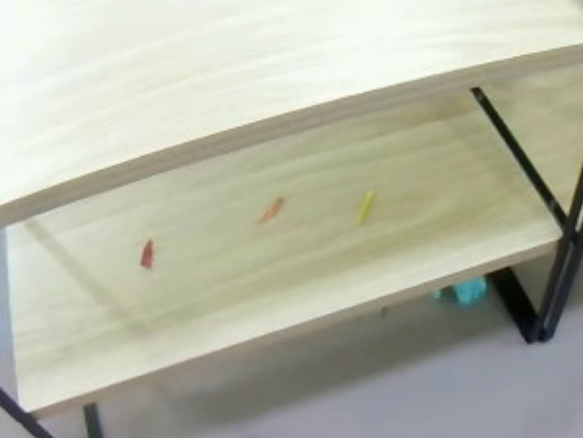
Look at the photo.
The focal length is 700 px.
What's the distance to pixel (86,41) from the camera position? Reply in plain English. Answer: Somewhere near 38 centimetres.
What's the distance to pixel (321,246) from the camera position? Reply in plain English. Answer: Somewhere near 50 centimetres.
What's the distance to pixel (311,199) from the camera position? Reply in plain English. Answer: Somewhere near 53 centimetres.
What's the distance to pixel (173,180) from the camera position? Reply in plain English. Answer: Somewhere near 55 centimetres.
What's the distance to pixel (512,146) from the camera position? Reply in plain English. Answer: Somewhere near 53 centimetres.
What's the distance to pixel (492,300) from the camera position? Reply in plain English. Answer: Somewhere near 63 centimetres.
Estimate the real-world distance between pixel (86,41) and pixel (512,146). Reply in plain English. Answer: The distance is about 33 centimetres.
